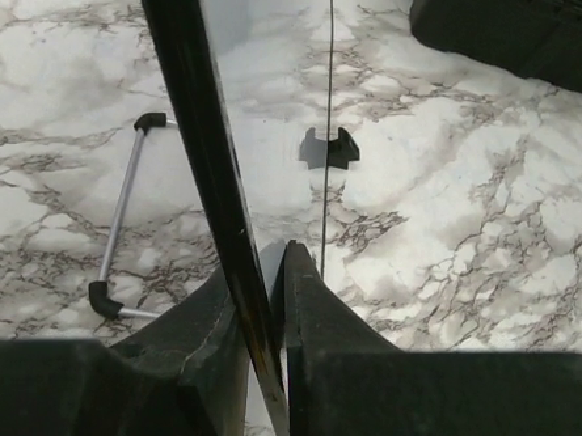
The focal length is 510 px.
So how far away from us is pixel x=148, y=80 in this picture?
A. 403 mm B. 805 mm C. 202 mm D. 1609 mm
A. 403 mm
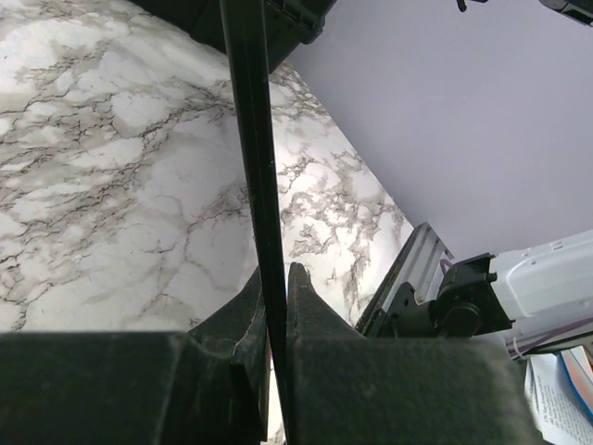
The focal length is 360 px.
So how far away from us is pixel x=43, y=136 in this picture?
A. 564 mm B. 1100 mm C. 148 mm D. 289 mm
D. 289 mm
